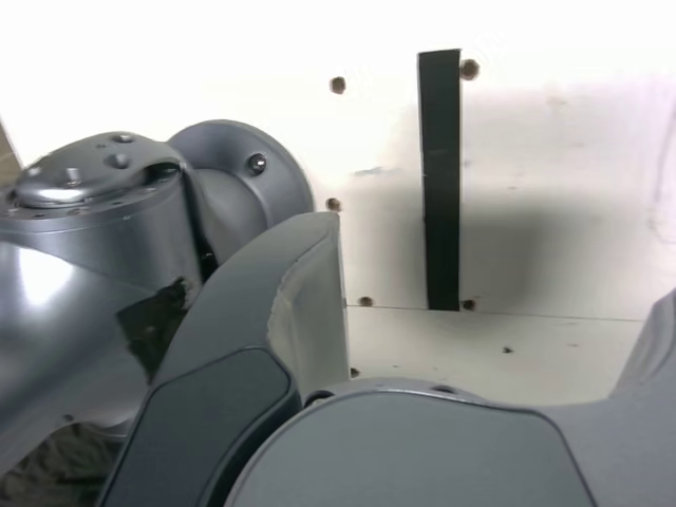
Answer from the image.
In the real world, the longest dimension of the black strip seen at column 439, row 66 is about 14.9 centimetres.
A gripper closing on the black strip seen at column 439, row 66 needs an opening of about 1.9 centimetres.
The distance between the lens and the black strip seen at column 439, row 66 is 19.5 centimetres.
